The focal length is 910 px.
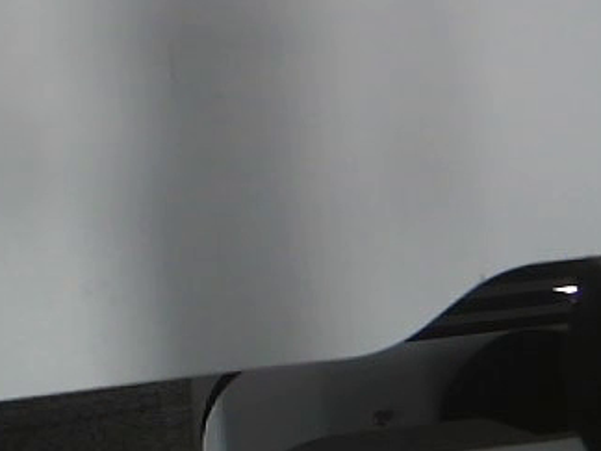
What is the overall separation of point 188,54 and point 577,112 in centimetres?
12.4

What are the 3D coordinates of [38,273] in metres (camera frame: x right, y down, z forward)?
(-0.080, 0.015, 0.275)

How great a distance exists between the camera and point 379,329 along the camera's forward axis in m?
0.298

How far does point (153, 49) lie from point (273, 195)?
5.9 centimetres

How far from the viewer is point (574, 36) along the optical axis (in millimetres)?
294

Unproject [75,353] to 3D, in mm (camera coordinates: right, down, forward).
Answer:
(-69, 39, 282)

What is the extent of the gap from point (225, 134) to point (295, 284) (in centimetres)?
5.2

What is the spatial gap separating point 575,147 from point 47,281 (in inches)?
6.71

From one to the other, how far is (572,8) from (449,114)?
0.051 m

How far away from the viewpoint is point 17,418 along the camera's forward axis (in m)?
1.263

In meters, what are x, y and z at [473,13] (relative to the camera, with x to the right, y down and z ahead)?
(0.054, -0.066, 0.287)

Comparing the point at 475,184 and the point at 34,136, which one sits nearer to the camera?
the point at 34,136

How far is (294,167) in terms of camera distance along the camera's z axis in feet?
0.933

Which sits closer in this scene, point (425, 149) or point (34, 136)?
point (34, 136)

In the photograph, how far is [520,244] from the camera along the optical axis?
302 mm

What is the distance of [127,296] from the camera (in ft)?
0.924

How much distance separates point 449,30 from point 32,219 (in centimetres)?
14.1

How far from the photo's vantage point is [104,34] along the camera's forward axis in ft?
0.876

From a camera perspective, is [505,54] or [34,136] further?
[505,54]

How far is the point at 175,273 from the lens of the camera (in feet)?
0.929

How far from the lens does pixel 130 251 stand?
27.9cm
